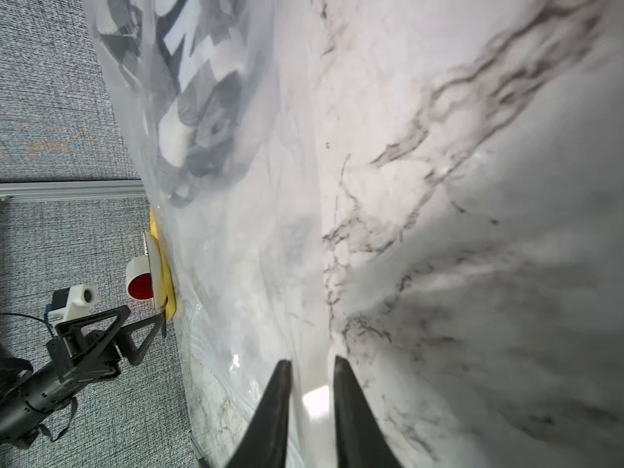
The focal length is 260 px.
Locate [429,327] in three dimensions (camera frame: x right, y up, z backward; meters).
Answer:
(0.037, -0.027, -0.083)

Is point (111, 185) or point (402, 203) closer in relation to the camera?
point (402, 203)

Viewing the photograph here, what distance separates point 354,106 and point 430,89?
30mm

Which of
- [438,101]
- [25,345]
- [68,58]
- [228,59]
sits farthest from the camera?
[25,345]

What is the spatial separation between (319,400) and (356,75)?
0.147 meters

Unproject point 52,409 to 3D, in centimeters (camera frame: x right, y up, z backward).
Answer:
(-35.6, -22.5, -36.5)

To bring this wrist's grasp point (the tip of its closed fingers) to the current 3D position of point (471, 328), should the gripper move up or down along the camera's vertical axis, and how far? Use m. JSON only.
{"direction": "up", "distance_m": 0.024}

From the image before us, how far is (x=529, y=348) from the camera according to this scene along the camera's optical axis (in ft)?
0.206

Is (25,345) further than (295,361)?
Yes

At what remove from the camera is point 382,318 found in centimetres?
9.9

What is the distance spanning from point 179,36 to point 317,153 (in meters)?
0.140

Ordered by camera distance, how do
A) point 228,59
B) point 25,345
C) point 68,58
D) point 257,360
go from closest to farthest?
point 228,59 < point 257,360 < point 68,58 < point 25,345

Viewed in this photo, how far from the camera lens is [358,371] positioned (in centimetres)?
11.4

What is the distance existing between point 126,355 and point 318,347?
1.388ft

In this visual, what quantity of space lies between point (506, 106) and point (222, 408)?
0.412 meters

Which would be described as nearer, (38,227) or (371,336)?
(371,336)

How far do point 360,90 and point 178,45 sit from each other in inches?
6.12

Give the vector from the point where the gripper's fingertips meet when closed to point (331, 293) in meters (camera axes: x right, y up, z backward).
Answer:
(0.008, 0.022, -0.027)

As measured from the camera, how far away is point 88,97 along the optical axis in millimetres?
609

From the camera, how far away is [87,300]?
1.307 ft

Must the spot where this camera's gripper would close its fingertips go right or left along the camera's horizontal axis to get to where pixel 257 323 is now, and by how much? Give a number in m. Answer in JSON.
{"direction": "left", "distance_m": 0.042}

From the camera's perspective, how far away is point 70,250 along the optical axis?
80.0cm

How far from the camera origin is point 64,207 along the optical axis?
32.64 inches

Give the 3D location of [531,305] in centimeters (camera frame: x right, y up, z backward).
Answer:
(5.1, -1.6, -6.1)

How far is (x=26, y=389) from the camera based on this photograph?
0.353 m

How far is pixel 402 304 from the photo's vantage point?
9.1cm

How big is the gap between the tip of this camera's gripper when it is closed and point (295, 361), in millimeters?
68
